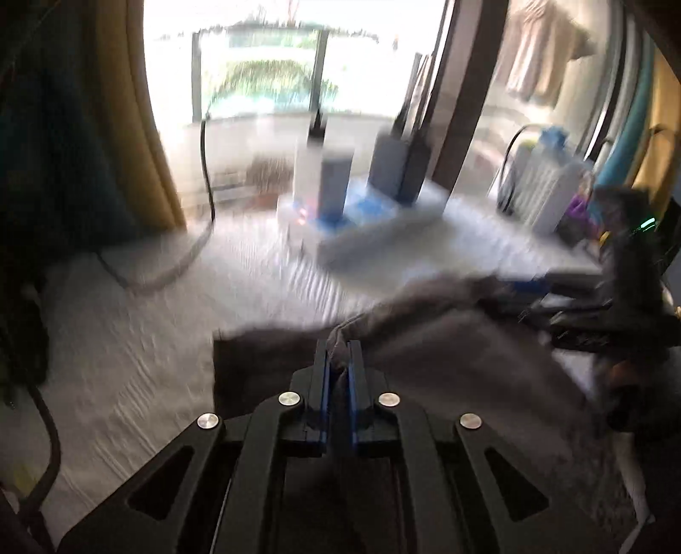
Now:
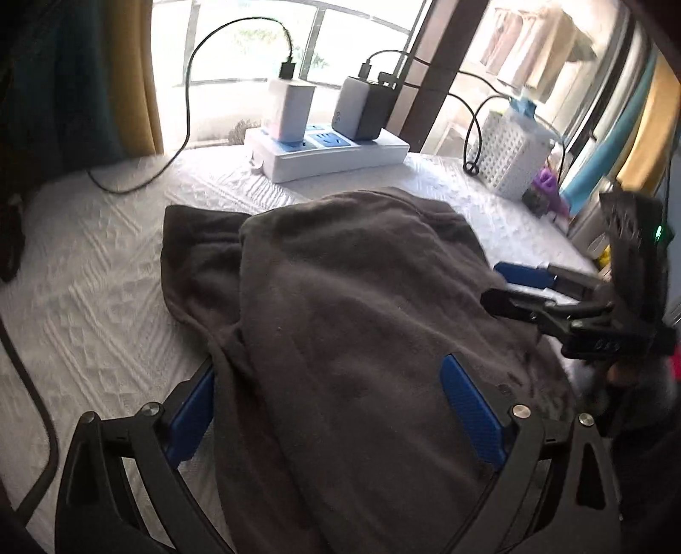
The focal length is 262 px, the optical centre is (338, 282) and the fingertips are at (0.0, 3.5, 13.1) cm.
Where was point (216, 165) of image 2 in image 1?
[250, 245]
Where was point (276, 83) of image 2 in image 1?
[308, 154]
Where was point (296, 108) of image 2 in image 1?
[333, 184]
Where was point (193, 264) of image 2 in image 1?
[251, 397]
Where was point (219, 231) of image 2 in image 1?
[274, 359]
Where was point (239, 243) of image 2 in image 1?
[300, 371]
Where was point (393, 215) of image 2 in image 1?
[451, 319]
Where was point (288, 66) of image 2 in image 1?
[317, 131]
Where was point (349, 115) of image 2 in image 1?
[388, 180]
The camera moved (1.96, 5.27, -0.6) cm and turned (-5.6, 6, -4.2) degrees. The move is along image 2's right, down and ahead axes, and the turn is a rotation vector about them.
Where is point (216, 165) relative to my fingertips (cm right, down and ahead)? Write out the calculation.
Match in image 1: (250, 245)
Lens distortion: too large to triangulate
Depth by eye ≈ 20.7 cm
Right of the camera ≈ -11.4 cm
Down from the camera ≈ -10.8 cm
Offset = (right, down, depth) − fingertips = (-11.4, -10.8, 20.7) − (0.0, 3.5, 13.1) = (-11.4, -14.3, 7.6) cm
Between the fingers? no
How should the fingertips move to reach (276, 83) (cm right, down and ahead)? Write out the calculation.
Match in image 1: (308, 154)
Lens distortion: too large to triangulate
Depth by eye ≈ 17.5 cm
Right of the camera ≈ -5.3 cm
Down from the camera ≈ -17.3 cm
Offset = (right, down, depth) − fingertips = (-5.3, -17.3, 17.5) − (0.0, 3.5, 13.1) = (-5.3, -20.8, 4.4) cm
Between the fingers? no
